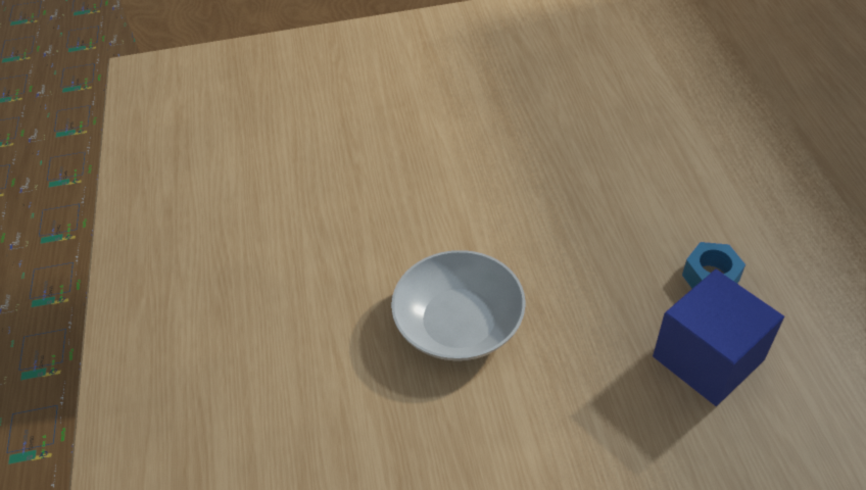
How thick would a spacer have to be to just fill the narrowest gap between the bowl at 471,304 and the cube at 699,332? Roughly 8.0 cm
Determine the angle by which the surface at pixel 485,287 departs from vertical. Roughly 58 deg
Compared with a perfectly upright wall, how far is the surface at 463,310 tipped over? Roughly 90 deg
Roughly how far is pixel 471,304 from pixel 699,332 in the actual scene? Roughly 14.5 cm
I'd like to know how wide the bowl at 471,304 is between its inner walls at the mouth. Roughly 8.0 cm
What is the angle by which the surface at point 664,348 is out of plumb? Roughly 0 deg
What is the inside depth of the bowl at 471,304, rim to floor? Roughly 1.7 cm
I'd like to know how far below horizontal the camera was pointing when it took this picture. Roughly 50 deg
